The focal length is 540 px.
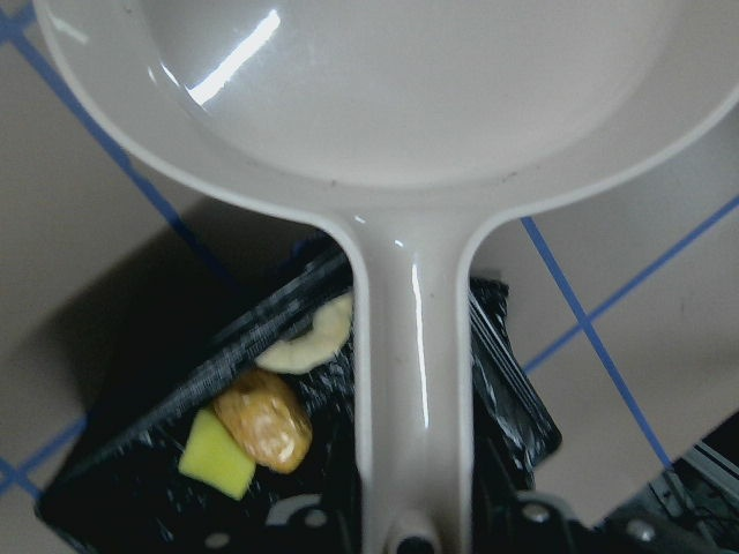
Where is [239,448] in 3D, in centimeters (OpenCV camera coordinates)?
(-9.7, 12.5, 39.4)

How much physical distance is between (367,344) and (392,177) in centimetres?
6.5

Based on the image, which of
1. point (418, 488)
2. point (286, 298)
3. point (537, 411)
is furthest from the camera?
point (537, 411)

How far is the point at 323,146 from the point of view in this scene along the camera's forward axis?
18.1cm

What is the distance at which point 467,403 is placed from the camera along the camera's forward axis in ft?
0.448

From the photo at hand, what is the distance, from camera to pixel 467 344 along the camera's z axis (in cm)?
13.9

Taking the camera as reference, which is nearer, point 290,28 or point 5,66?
point 290,28

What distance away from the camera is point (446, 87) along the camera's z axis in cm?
18.0

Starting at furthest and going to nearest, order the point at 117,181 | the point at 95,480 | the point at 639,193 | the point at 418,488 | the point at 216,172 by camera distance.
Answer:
the point at 639,193, the point at 117,181, the point at 95,480, the point at 216,172, the point at 418,488

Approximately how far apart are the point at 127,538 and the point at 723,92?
17.09 inches

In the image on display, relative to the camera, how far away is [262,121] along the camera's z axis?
0.180m

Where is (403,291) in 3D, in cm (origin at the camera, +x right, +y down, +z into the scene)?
(0.8, 0.3, 14.0)

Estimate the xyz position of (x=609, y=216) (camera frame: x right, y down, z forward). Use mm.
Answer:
(218, -57, 492)

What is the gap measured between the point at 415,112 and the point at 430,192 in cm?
3.0

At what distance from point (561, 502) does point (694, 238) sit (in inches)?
19.70

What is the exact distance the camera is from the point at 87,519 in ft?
1.221

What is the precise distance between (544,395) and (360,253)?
0.444 m

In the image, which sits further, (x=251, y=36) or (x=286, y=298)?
(x=286, y=298)

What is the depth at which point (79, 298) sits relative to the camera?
0.406m

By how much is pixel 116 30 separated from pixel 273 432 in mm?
294

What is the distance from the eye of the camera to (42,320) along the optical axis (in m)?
0.404

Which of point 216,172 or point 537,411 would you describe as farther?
point 537,411

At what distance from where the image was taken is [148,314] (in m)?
0.421
